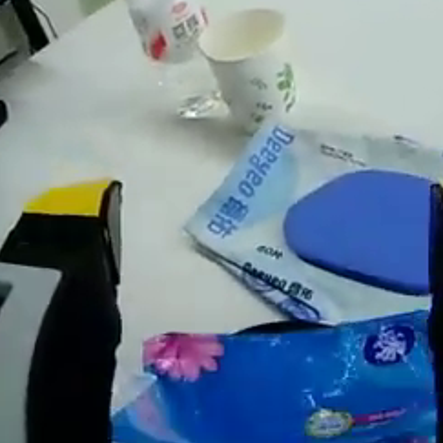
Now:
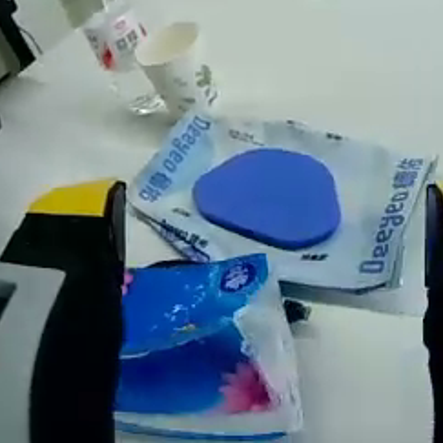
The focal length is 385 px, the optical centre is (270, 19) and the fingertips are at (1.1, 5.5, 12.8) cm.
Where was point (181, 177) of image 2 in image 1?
[260, 204]
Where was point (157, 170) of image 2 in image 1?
[231, 195]
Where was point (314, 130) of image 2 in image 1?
[427, 148]
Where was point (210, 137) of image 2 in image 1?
[294, 154]
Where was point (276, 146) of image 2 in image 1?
[382, 167]
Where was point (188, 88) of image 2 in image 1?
[268, 91]
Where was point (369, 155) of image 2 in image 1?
out of view
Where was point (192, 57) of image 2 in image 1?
[275, 54]
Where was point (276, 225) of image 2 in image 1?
[393, 265]
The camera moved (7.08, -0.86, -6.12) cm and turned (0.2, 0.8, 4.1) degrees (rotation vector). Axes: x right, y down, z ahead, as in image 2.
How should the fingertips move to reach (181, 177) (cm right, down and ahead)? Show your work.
Match in image 1: (260, 204)
Lens distortion: too large to triangulate
Depth by eye: about 28.3 cm
Right of the camera: about -7.2 cm
Down from the camera: about 12.7 cm
From the fingertips = (right, down, depth) - fingertips = (-7.2, 12.7, 28.3) - (1.1, 5.5, 12.8) = (-8.3, 7.2, 15.5) cm
Would the fingertips close on that exact spot? no
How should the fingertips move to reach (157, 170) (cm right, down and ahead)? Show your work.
Match in image 1: (231, 195)
Lens distortion: too large to triangulate
Depth by eye: about 28.3 cm
Right of the camera: about -9.1 cm
Down from the camera: about 12.2 cm
From the fingertips = (right, down, depth) - fingertips = (-9.1, 12.2, 28.3) - (1.1, 5.5, 12.8) = (-10.2, 6.7, 15.5) cm
Would the fingertips close on that exact spot? no
